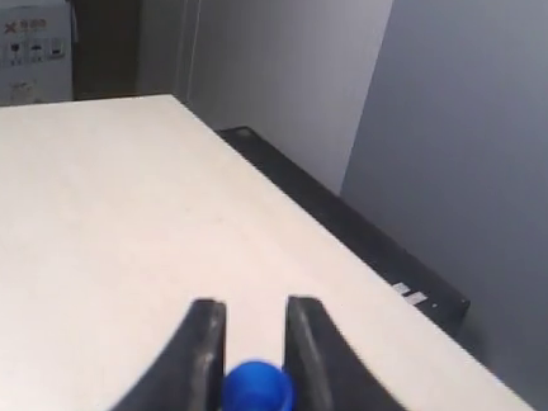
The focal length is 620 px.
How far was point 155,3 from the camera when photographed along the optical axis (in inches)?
63.66

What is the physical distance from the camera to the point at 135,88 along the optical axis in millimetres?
1862

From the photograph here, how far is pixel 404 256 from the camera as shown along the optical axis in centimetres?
97.5

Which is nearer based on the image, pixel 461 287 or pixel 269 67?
pixel 461 287

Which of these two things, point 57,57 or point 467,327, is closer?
point 467,327

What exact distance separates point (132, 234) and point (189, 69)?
1032 millimetres

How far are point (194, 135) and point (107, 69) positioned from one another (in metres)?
1.138

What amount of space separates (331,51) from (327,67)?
0.102ft

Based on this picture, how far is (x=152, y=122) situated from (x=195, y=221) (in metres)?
0.215

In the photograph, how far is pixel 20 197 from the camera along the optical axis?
574mm

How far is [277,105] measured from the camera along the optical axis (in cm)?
121.9

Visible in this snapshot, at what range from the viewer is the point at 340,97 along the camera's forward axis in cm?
104.8

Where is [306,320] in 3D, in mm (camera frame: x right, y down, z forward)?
(5, 19, 106)

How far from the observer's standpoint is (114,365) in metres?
0.429

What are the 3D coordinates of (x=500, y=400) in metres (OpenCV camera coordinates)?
(0.165, 0.142, 0.472)

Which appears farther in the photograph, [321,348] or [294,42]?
[294,42]

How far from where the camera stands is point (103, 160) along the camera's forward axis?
2.167 ft

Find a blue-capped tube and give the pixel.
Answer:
(258, 398)
